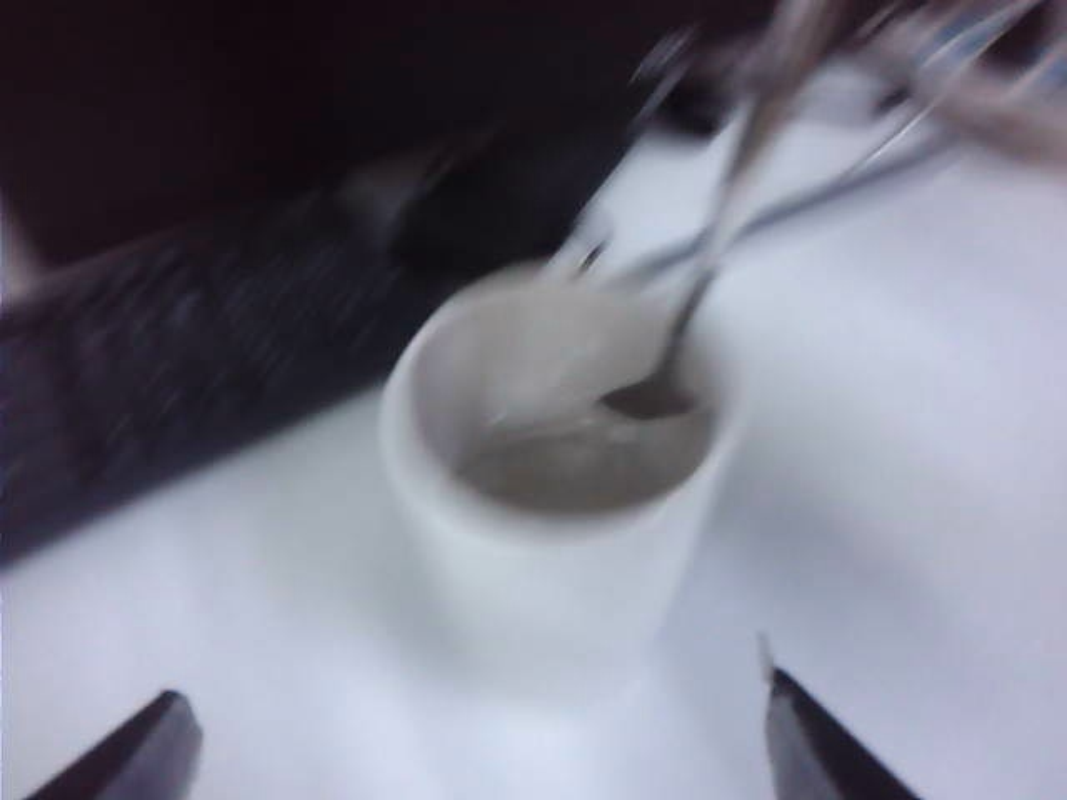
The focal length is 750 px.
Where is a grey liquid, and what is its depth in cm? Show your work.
Position in the image: (587, 467)
Opposite edges: (582, 420), (586, 512)
Span in the image = sqrt((586 - 582)^2 + (512 - 420)^2) = 92 px
Actual span ≈ 3.0 cm
Distance = focal length * actual span / span in the image = 750 * 3.0 / 92 = 24.5 cm
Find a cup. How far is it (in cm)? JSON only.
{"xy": [551, 599], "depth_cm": 17.7}
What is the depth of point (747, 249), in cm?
40.5
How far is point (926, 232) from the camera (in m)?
0.41
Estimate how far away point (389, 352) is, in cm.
33.0
